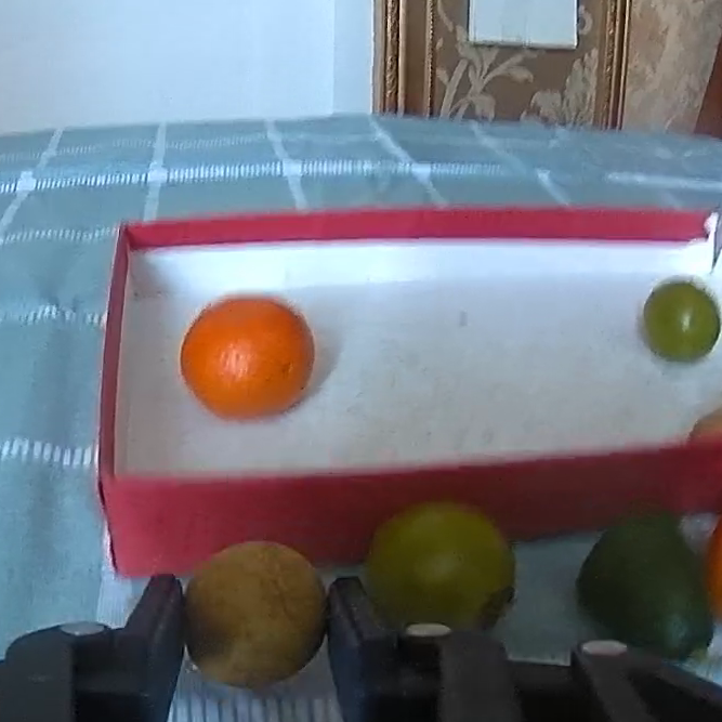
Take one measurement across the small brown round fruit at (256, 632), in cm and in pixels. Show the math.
Real size ≈ 2.7 cm
Endpoints: (256, 542), (256, 688)
Size in pixels = 688 - 542 = 146 px
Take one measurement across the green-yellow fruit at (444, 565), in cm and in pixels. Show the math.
Real size ≈ 3.6 cm
Endpoints: (364, 564), (515, 567)
Size in pixels = √((515 - 364)² + (567 - 564)²) = 151 px
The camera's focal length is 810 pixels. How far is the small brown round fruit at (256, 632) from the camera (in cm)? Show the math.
Distance from the camera = focal length × real size / size in pixels = 810 × 2.7 / 146 = 15.0 cm
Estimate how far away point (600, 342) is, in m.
0.319
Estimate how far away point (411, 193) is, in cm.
49.8
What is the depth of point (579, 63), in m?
0.953
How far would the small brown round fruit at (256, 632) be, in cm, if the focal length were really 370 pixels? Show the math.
Distance from the camera = focal length × real size / size in pixels = 370 × 2.7 / 146 = 6.8 cm
